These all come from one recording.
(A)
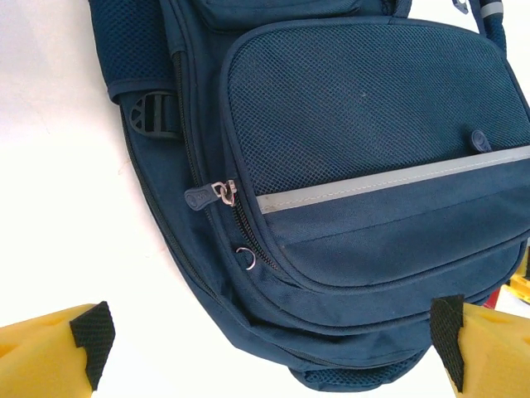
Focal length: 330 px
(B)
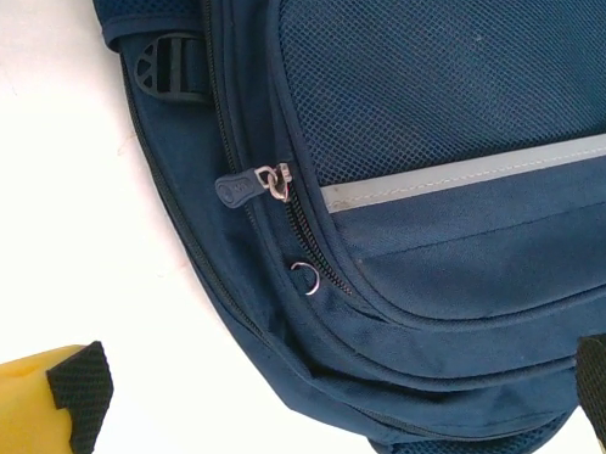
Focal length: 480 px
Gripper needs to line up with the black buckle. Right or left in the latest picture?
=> Left
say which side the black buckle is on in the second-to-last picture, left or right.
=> Left
